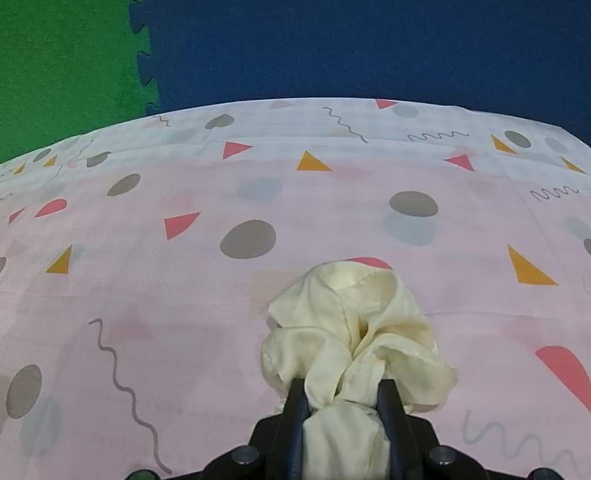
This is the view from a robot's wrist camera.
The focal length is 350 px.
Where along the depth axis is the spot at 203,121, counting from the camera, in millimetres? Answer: About 350 millimetres.
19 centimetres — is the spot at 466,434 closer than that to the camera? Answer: Yes.
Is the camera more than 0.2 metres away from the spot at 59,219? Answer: Yes.
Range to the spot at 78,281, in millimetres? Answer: About 182 millimetres.
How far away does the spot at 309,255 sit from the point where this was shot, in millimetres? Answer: About 180 millimetres.
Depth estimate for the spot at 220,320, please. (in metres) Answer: About 0.151 metres.
